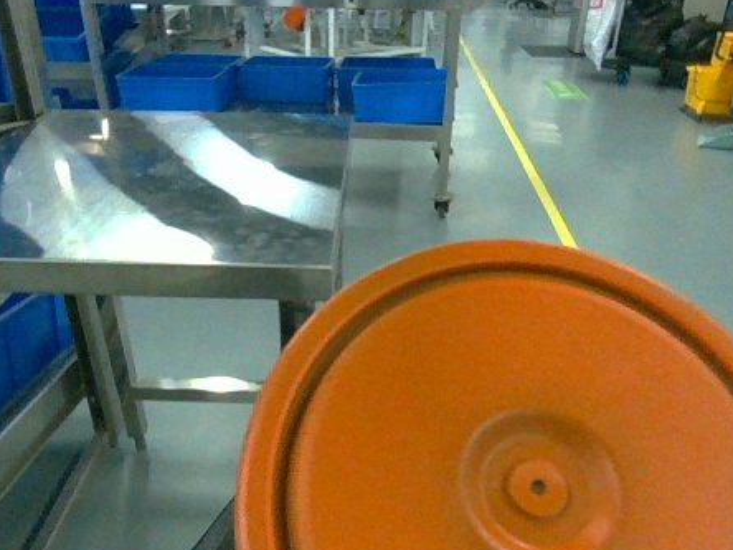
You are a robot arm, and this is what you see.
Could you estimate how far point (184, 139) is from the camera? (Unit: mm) 1061
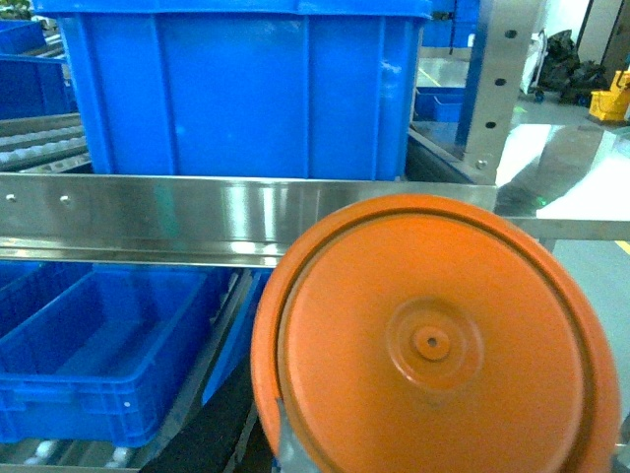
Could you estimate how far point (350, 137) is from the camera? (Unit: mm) 378
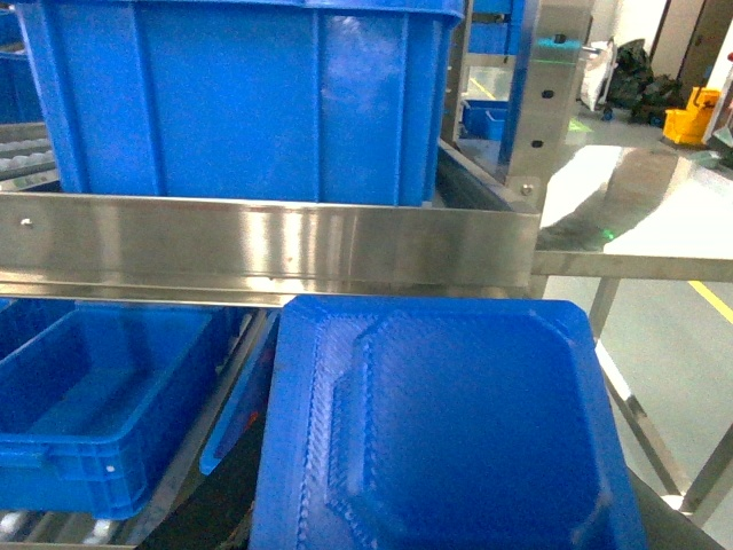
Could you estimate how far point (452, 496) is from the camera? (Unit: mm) 62
